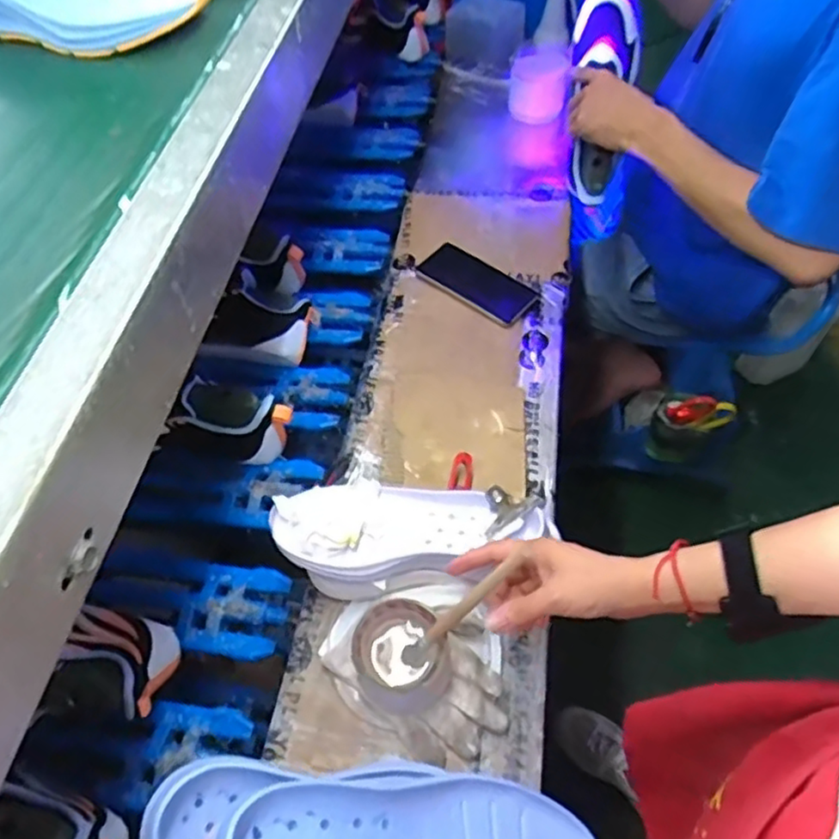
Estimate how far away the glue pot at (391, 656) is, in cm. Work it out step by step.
Edge pixels: (401, 598), (401, 715)
True size parallel to the image plane: about 10.3 cm
Apparent size = 715 - 598 = 117 px
Focal length: about 660 px
Distance = focal length * true size / apparent size = 660 * 10.3 / 117 = 58.1 cm
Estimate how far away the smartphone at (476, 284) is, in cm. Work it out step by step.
Edge pixels: (427, 257), (525, 314)
True size parallel to the image plane: about 15.3 cm
Apparent size = sqrt((525 - 427)^2 + (314 - 257)^2) = 113 px
Distance = focal length * true size / apparent size = 660 * 15.3 / 113 = 89.4 cm
